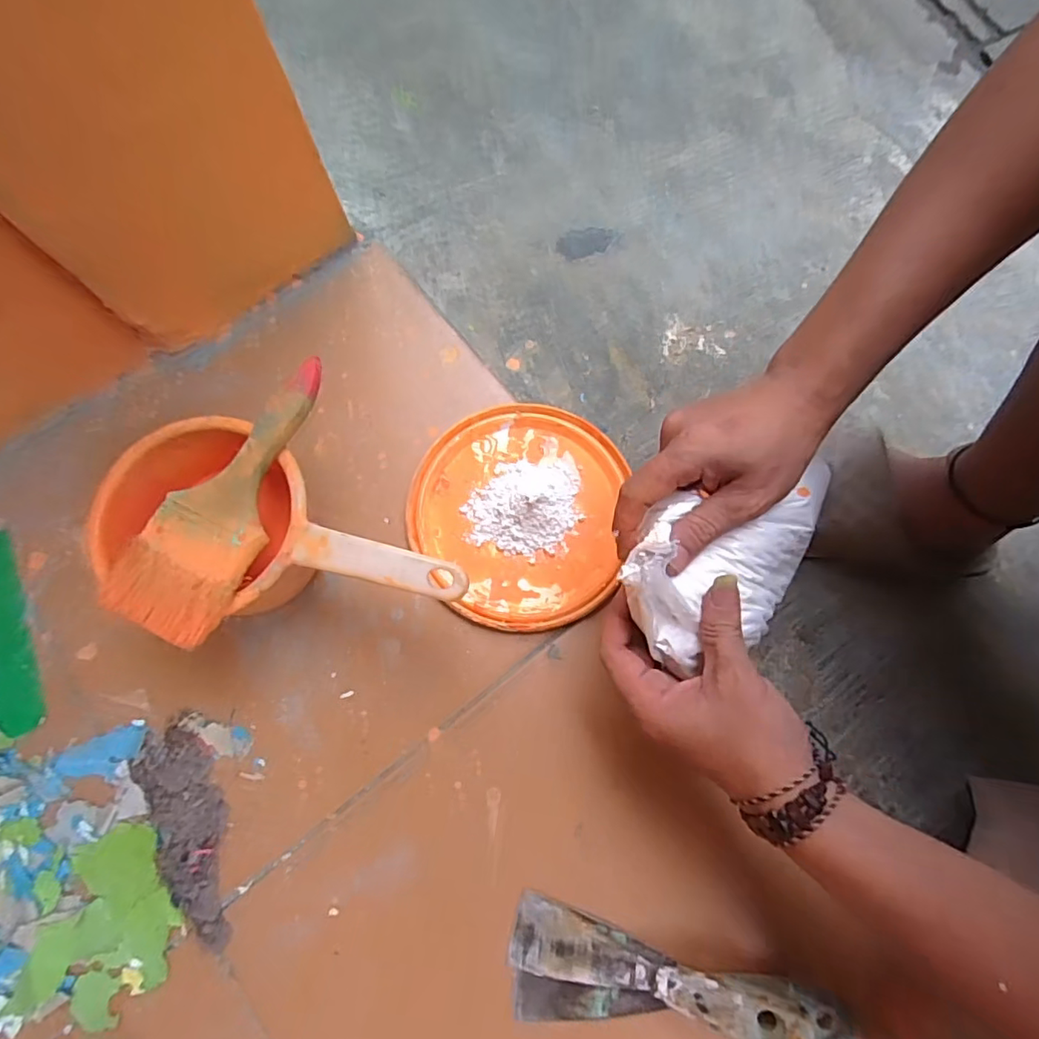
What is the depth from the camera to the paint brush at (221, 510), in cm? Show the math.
Edges: (319, 359), (124, 618)
True span across the view ≈ 19.8 cm
Span in pixels = sqrt((319 - 124)^2 + (618 - 359)^2) = 324 px
Focal length ≈ 580 px
Depth = focal length * true span / span in pixels = 580 * 19.8 / 324 = 35.4 cm
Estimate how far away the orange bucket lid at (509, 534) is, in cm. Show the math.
Edges: (521, 402), (519, 633)
True span across the view ≈ 17.7 cm
Span in pixels = sqrt((521 - 519)^2 + (633 - 402)^2) = 231 px
Depth = focal length * true span / span in pixels = 580 * 17.7 / 231 = 44.4 cm
